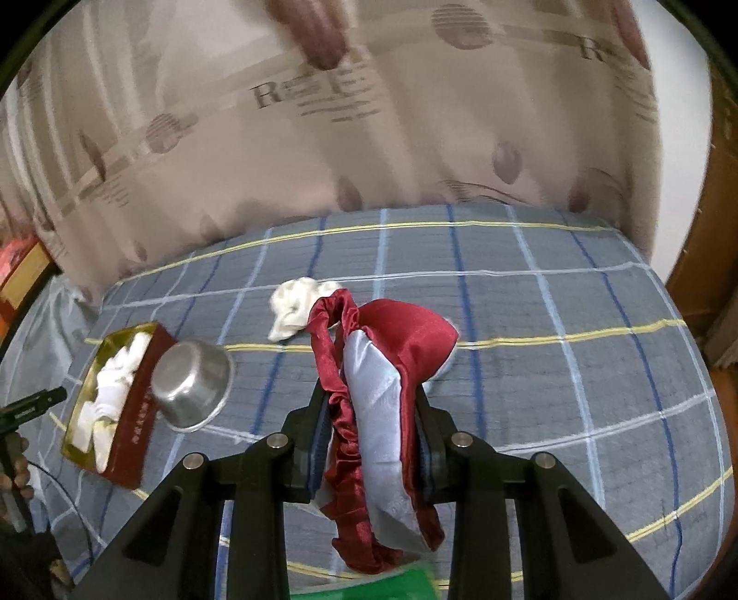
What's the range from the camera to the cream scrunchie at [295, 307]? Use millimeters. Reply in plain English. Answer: Measured from the camera, the cream scrunchie at [295, 307] is 317 millimeters away.
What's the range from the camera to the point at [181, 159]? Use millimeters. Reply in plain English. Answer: Measured from the camera, the point at [181, 159] is 379 millimeters away.
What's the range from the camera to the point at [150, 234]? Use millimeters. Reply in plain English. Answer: Measured from the camera, the point at [150, 234] is 510 millimeters away.
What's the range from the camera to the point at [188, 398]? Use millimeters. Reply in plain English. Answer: Measured from the camera, the point at [188, 398] is 253 millimeters away.
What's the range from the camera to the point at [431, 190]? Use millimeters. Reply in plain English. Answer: Measured from the camera, the point at [431, 190] is 429 millimeters away.
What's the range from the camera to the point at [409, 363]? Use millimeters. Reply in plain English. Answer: Measured from the camera, the point at [409, 363] is 101 millimeters away.
